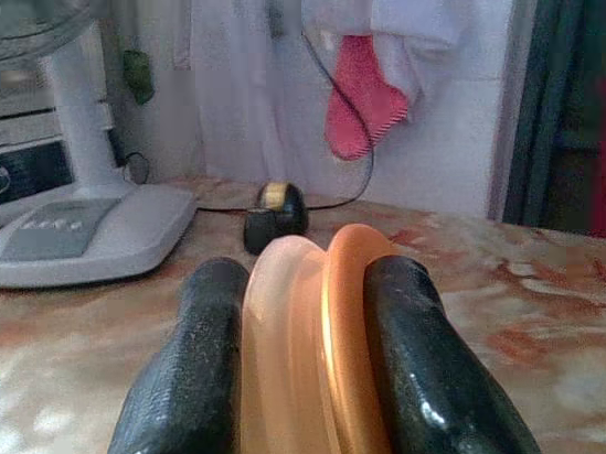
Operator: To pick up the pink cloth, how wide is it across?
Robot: Maybe 11.2 centimetres.
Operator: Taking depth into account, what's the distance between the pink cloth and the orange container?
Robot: roughly 61.5 centimetres
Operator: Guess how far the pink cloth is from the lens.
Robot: The pink cloth sits about 61.9 centimetres away.
